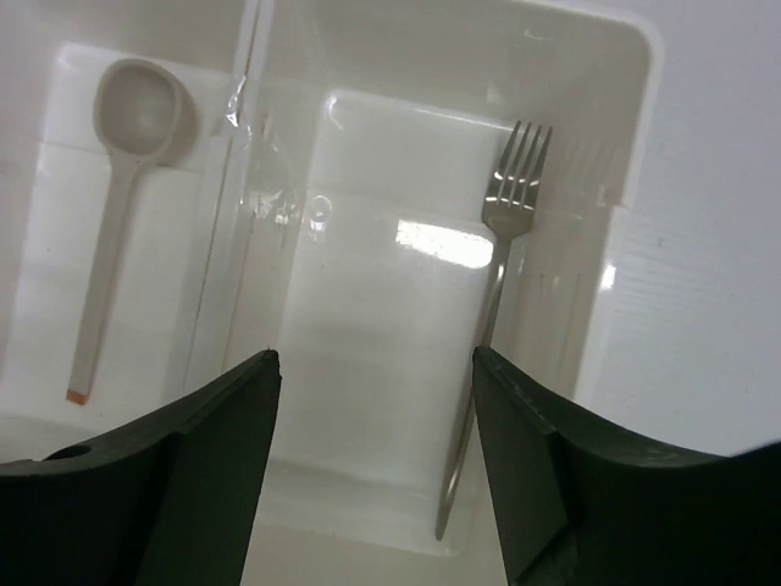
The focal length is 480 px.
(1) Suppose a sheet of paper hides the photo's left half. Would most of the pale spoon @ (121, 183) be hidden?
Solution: yes
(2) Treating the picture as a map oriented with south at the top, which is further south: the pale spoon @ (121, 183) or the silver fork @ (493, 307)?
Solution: the pale spoon
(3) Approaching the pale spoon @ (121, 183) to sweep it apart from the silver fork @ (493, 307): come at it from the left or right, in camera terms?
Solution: right
